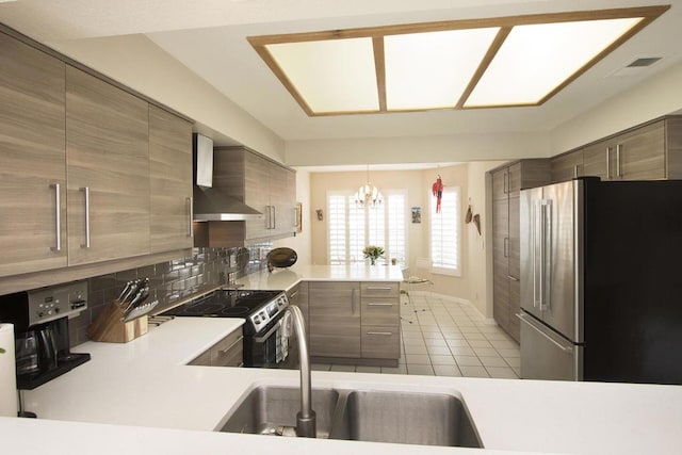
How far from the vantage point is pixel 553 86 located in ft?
8.23

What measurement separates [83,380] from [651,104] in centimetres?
350

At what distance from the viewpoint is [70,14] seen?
1070mm

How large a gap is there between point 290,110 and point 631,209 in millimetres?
2490

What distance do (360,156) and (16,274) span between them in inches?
131

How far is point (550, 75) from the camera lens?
7.59 ft

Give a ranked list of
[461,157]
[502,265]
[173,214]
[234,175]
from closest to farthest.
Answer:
1. [173,214]
2. [234,175]
3. [461,157]
4. [502,265]

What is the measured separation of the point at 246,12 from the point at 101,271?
3.77 ft

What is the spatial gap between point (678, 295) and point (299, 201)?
516 cm

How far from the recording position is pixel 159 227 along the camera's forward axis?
6.04ft

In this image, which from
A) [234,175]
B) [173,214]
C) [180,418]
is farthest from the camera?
[234,175]

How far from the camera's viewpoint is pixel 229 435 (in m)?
0.84

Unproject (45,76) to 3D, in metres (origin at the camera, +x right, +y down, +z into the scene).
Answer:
(-1.00, -0.51, 1.20)

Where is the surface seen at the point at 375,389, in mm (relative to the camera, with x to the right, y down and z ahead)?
(127, 595, 1299)

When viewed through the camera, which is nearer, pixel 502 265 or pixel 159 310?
pixel 159 310

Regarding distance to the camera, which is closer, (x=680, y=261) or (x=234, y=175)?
(x=680, y=261)

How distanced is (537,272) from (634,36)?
150 cm

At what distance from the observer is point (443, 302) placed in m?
6.37

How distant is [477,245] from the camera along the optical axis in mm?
5477

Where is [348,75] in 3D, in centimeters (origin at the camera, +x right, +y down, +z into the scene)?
(5, -99, 229)

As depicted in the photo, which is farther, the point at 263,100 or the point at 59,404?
the point at 263,100

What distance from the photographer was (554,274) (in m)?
2.35

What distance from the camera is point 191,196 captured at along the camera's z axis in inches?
86.0
